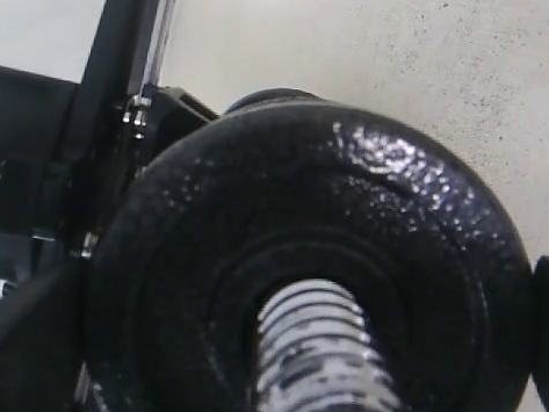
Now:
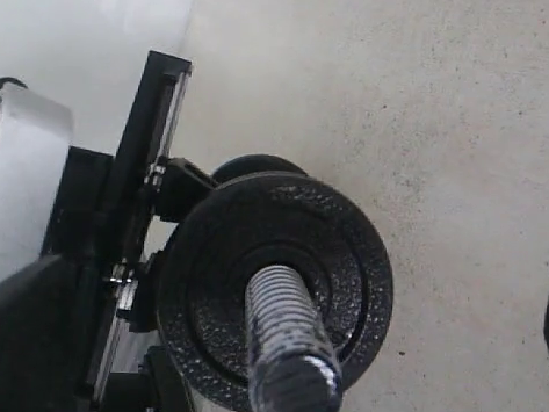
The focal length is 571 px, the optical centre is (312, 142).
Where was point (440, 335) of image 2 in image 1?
hidden
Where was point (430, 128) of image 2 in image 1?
[515, 26]
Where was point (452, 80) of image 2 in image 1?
out of view
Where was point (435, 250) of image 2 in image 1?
[528, 189]
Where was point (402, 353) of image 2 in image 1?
hidden
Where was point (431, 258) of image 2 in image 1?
[521, 199]
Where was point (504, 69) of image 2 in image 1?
out of view
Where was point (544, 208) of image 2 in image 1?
out of view
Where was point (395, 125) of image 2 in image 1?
[461, 28]
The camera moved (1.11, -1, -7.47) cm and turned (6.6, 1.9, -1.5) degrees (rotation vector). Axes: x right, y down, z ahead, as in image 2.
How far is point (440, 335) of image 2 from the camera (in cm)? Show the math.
Same point in image 1: hidden, so can't triangulate
Depth: about 27.3 cm
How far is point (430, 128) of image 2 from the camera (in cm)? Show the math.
Same point in image 1: (515, 26)
Lens distortion: small
Corrected for the turn = (515, 26) rotated by (-6.6, -1.9, 1.5) degrees = (493, 99)
Parallax in x = 493 - 430 = 63 px
Pixels from centre = 493 - 312 = 181 px
Depth = (focal length * move right - pixels from centre * move ahead) / parallax = (571 * 1.11 - 181 * (-7.47)) / 63 = (633.81 - (-1352.07)) / 63 = 1985.88 / 63 = 31.5 cm
